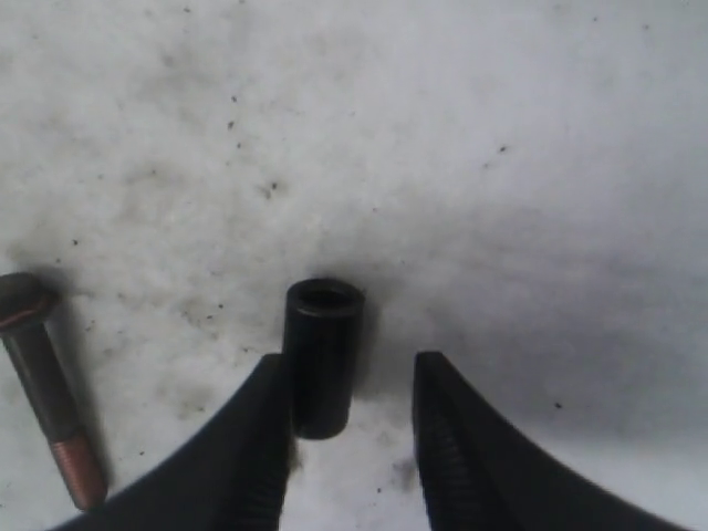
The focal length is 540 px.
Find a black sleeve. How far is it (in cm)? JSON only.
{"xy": [324, 360], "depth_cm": 11.9}
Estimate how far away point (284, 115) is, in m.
0.12
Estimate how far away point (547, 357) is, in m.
0.12
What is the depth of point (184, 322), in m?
0.14
